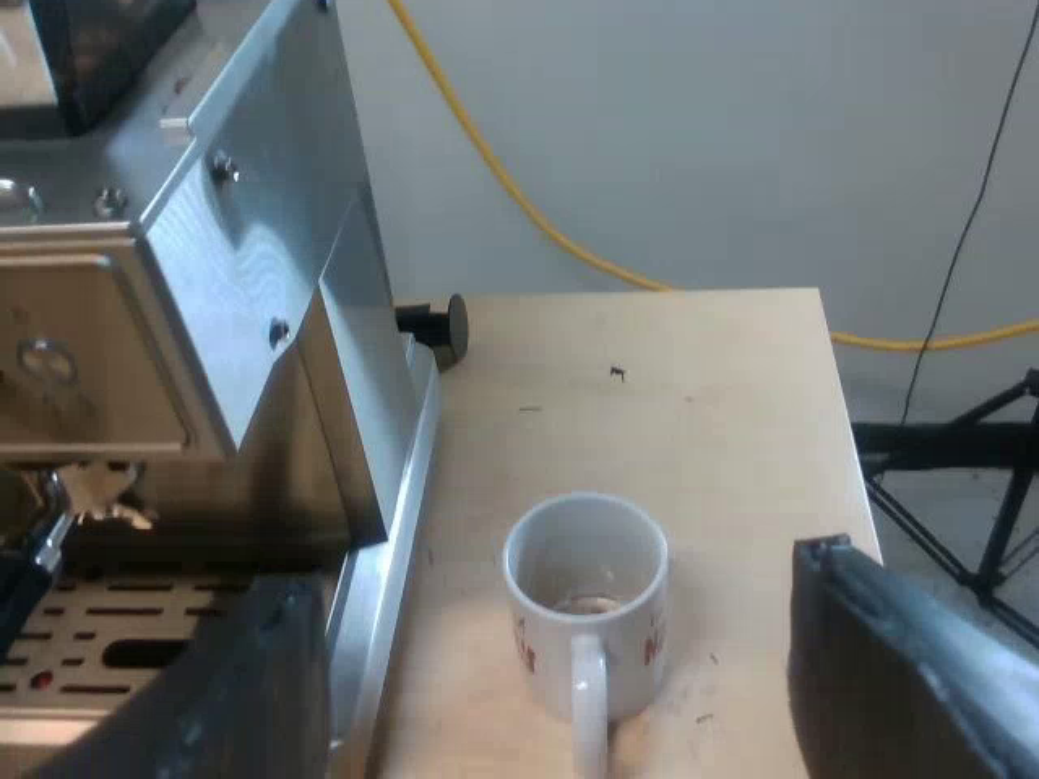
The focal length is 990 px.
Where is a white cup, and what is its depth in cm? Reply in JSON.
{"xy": [586, 555], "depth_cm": 53.6}
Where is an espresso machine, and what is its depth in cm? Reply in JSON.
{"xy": [221, 404], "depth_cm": 34.7}
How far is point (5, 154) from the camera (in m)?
0.334
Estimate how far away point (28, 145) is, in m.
0.339
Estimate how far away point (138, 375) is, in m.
0.331
